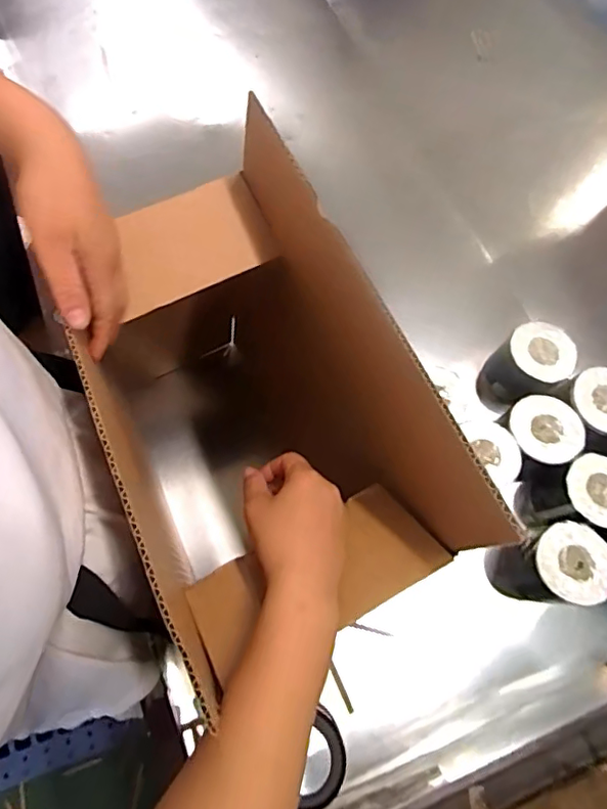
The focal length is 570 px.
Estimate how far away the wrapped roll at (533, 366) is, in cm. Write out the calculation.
Edges: (476, 386), (576, 348)
True size: about 16.3 cm
Size in pixels = sqrt((576 - 476)^2 + (386 - 348)^2) = 107 px
Distance = focal length * true size / size in pixels = 570 * 16.3 / 107 = 86.8 cm
